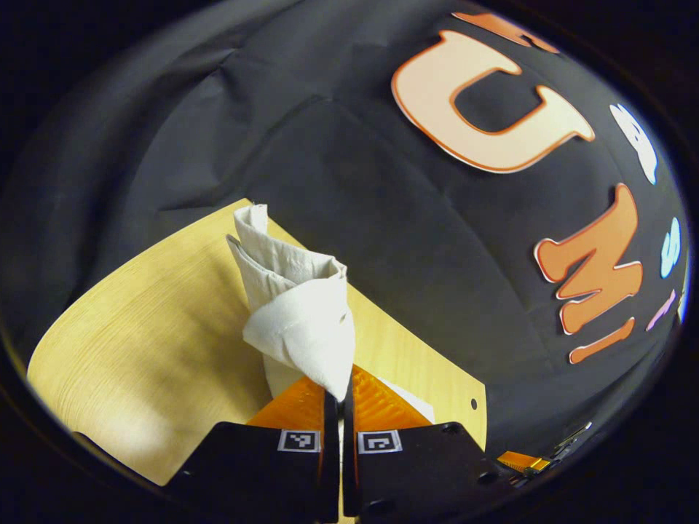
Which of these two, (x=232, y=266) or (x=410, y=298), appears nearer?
(x=232, y=266)

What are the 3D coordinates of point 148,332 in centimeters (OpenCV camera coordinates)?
(-26.7, 10.6, 20.9)

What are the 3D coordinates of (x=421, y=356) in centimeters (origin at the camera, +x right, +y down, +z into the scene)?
(20.6, 30.1, 58.8)

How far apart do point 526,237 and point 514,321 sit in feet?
0.853

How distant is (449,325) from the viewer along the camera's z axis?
21.90 inches

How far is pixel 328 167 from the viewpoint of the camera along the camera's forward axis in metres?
0.414

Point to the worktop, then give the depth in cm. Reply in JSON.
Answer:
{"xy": [165, 342], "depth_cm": 22.1}

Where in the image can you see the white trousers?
(300, 320)

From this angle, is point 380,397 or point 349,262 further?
point 349,262

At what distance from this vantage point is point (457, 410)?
515mm

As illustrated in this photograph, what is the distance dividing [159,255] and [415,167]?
0.465 metres

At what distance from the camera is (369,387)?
0.106 metres

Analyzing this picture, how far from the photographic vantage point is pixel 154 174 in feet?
1.027

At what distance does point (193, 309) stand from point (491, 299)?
580mm

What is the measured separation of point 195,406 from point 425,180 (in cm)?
52.1

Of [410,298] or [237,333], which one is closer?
[237,333]

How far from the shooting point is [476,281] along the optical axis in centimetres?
44.3

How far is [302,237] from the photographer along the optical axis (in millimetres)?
538

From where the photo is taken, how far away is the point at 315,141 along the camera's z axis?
1.265ft
